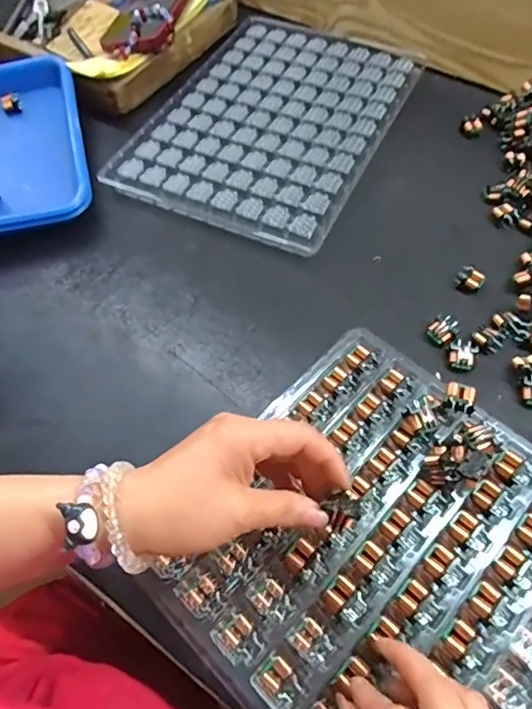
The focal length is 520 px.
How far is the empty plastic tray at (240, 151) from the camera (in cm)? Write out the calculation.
Endpoints: (98, 180), (420, 68)
True size: about 38.2 cm
Size in pixels = sqrt((420 - 98)^2 + (180 - 68)^2) = 341 px
Distance = focal length * true size / size in pixels = 520 * 38.2 / 341 = 58.3 cm
